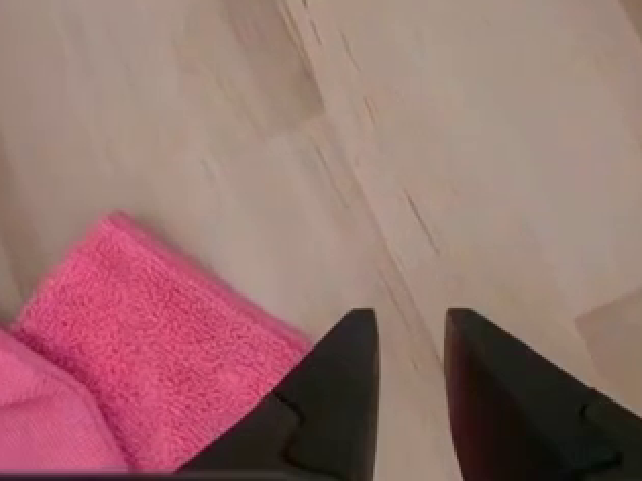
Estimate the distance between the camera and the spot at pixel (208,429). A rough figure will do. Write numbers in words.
Twenty-three centimetres.
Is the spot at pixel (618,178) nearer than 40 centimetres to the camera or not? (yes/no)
Yes.
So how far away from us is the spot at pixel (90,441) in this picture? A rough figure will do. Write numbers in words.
Twenty-three centimetres.
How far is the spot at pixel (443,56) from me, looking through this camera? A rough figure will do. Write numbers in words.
Twenty-three centimetres.
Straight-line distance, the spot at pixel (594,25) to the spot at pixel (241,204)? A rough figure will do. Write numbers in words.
Fourteen centimetres.
